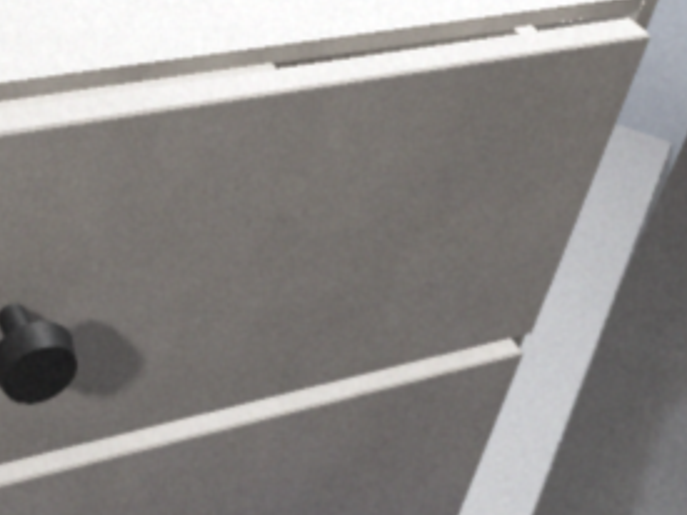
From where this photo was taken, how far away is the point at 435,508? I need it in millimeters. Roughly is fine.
612mm

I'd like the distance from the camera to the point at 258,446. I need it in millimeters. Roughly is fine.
510mm

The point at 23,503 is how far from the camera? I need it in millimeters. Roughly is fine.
460mm

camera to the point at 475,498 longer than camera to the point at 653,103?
no

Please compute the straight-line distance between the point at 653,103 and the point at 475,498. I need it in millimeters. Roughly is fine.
673mm

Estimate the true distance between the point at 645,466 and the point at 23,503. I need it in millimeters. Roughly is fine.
1969mm

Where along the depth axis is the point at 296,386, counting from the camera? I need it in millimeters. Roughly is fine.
496mm

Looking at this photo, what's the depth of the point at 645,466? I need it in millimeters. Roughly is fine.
2310mm

